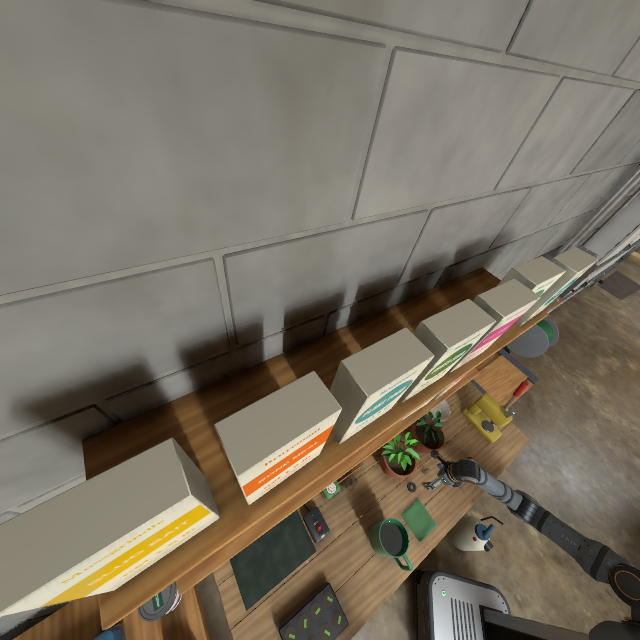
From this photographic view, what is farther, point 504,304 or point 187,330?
point 504,304

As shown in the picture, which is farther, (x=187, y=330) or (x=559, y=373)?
(x=559, y=373)

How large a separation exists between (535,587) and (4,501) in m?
2.73

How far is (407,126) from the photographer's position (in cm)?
34.9

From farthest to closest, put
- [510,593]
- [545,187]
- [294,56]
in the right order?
[510,593] > [545,187] > [294,56]

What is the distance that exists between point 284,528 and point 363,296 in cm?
100.4

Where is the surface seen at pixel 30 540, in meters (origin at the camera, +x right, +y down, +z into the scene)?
(-0.225, 0.171, 0.208)

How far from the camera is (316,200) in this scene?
1.149 feet

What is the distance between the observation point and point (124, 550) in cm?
23.9

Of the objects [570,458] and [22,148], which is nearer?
[22,148]

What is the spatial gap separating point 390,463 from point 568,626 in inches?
70.80

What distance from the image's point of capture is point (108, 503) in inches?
9.03

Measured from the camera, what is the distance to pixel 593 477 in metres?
2.27

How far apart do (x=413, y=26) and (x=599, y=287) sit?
5985 millimetres

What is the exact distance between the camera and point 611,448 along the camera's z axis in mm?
2476

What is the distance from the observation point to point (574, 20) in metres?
0.38

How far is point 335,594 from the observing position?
953 mm

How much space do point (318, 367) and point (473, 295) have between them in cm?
55.2

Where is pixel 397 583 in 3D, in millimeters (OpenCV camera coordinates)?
(288, 978, 995)

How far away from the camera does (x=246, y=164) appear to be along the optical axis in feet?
0.89

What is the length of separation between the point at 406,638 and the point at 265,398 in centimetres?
216.9

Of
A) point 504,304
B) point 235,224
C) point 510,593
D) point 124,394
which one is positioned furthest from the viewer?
point 510,593

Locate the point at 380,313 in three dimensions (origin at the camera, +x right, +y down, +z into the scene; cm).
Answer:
(15.8, -1.7, 70.1)
